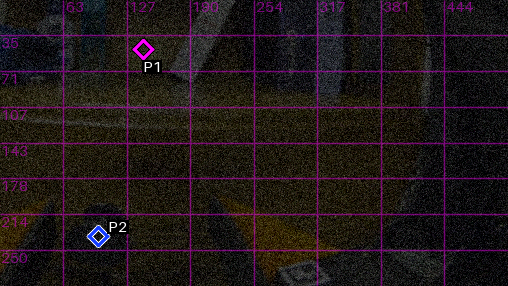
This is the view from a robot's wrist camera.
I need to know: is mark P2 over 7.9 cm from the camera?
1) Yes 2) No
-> 1
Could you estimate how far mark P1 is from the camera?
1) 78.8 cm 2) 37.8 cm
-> 2
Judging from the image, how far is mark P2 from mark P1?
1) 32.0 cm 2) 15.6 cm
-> 1
